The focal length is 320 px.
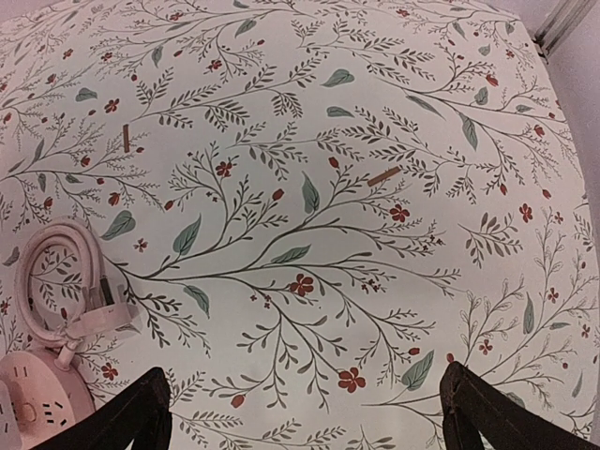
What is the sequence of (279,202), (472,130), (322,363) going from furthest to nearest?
(472,130)
(279,202)
(322,363)

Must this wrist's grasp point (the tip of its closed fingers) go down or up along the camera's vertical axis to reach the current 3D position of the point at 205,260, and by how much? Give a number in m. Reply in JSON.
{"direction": "up", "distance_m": 0.026}

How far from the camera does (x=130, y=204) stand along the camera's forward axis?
231 millimetres

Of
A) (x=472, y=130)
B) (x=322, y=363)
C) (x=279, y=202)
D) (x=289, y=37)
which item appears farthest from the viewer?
(x=289, y=37)

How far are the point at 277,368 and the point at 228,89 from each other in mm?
231

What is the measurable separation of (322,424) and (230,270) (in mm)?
127

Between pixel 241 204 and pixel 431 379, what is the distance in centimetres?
19.1

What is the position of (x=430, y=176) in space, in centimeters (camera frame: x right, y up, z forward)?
(10.5, 3.8, 24.5)

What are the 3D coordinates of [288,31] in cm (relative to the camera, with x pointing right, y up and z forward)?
(-1.3, 19.5, 28.5)

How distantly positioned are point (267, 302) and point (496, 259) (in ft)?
0.605

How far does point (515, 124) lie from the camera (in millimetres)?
266

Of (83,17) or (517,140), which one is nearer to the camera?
(517,140)

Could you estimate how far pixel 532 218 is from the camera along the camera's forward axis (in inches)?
9.37

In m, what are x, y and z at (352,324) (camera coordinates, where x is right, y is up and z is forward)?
(0.035, -0.070, 0.212)

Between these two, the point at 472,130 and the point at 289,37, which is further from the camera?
the point at 289,37

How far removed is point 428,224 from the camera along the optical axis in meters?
0.233

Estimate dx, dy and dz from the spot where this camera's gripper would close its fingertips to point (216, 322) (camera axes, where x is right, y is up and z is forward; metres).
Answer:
(-0.060, -0.016, 0.116)

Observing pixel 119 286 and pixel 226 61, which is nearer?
pixel 119 286

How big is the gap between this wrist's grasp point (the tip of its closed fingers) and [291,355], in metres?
0.118

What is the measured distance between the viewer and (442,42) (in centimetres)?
29.1

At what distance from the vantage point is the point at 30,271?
211mm

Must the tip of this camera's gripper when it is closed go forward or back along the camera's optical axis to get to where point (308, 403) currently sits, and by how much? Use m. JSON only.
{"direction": "forward", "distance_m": 0.103}

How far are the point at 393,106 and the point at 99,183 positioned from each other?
264 mm

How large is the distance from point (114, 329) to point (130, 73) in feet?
0.795

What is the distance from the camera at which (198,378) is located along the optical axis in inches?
7.80

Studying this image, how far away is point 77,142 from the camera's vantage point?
0.246m

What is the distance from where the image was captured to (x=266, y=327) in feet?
0.689
